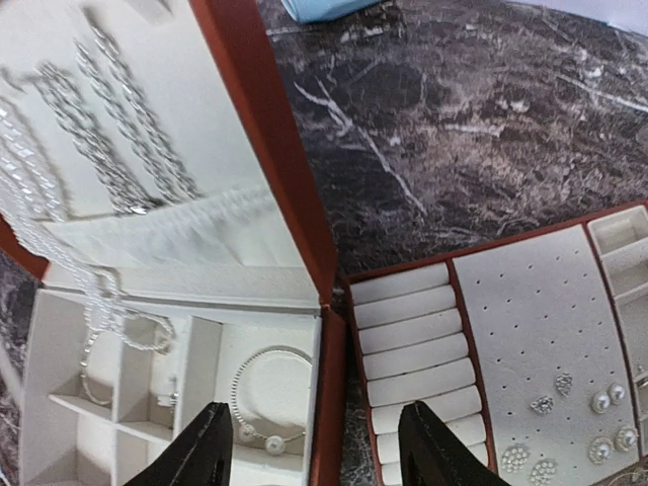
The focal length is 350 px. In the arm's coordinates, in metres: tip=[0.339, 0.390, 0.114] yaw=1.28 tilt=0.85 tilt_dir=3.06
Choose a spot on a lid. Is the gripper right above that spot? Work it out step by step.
Lid: at (253, 242)
Spot straight below the gripper: (357, 398)
Error right in the image ≈ -0.034 m
Error up in the image ≈ 0.070 m
Image right, in the arm's axes = (cos(yaw), sin(yaw)) = (cos(1.28), sin(1.28)) = (0.287, 0.958)
Image up, in the arm's axes = (-sin(yaw), cos(yaw)) = (-0.958, 0.287)
Move = error right × image right + error up × image up = -0.034 × (0.287, 0.958) + 0.070 × (-0.958, 0.287) = (-0.077, -0.012) m
New position = tip + move = (0.339, 0.390) + (-0.077, -0.012) = (0.262, 0.378) m
Length of the move = √((-0.077)² + (-0.012)²) = 0.078 m
Lined up (within 0.02 m)? 0.078 ≥ 0.02, so no
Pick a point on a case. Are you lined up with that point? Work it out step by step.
Case: at (241, 286)
Spot straight below the gripper: (357, 398)
Error right in the image ≈ -0.048 m
Error up in the image ≈ 0.057 m
Image right, in the arm's axes = (cos(yaw), sin(yaw)) = (cos(1.28), sin(1.28)) = (0.287, 0.958)
Image up, in the arm's axes = (-sin(yaw), cos(yaw)) = (-0.958, 0.287)
Move = error right × image right + error up × image up = -0.048 × (0.287, 0.958) + 0.057 × (-0.958, 0.287) = (-0.068, -0.030) m
New position = tip + move = (0.339, 0.390) + (-0.068, -0.030) = (0.271, 0.360) m
Length of the move = √((-0.068)² + (-0.030)²) = 0.074 m
Lined up (within 0.02 m)? 0.074 ≥ 0.02, so no
